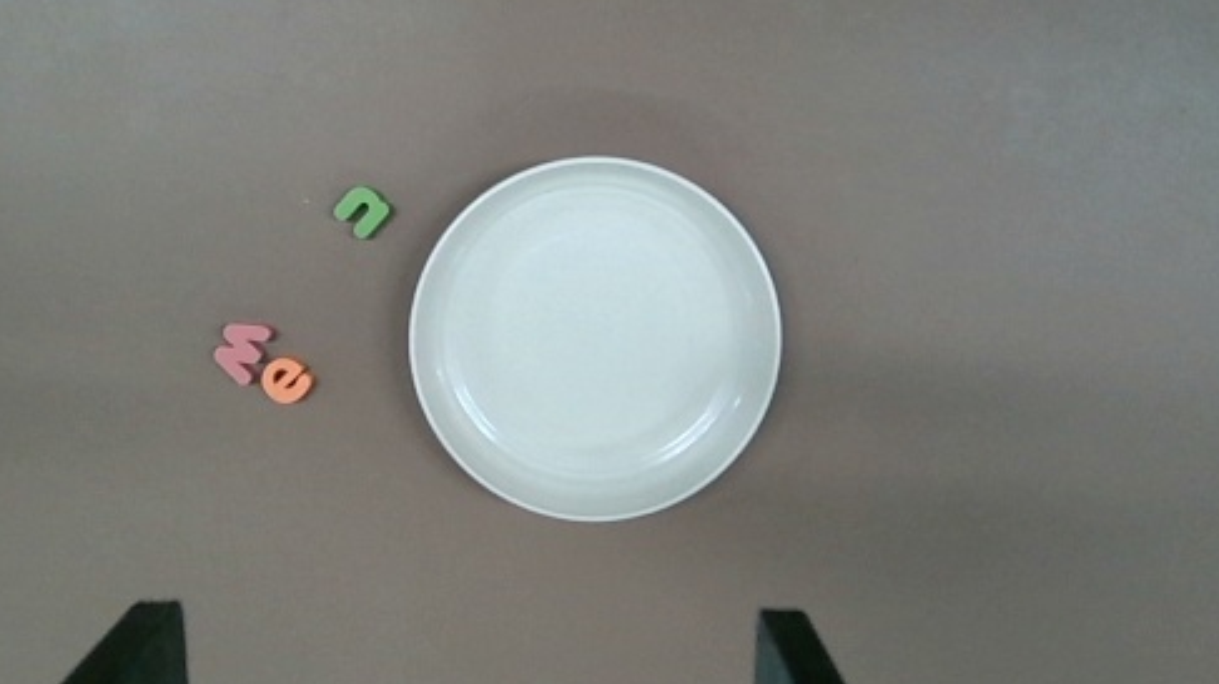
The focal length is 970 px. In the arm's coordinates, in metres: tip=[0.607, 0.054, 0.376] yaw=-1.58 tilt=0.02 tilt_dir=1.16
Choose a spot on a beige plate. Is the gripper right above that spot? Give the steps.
Beige plate: at (593, 334)
Going straight down, the gripper lands at: (526, 311)
Error right in the picture ≈ 0.036 m
Error up in the picture ≈ -0.013 m
Picture right, in the arm's axes = (cos(yaw), sin(yaw)) = (cos(-1.58), sin(-1.58)) = (-0.009, -1.000)
Picture up, in the arm's axes = (-sin(yaw), cos(yaw)) = (1.000, -0.009)
Move = error right · picture right + error up · picture up = 0.036 · (-0.009, -1.000) + (-0.013) · (1.000, -0.009) = (-0.013, -0.036) m
Target = tip + move = (0.607, 0.054) + (-0.013, -0.036) = (0.594, 0.018) m
Distance to move = √((-0.013)² + (-0.036)²) = 0.038 m
Lined up (within 0.02 m)? 0.038 ≥ 0.02, so no
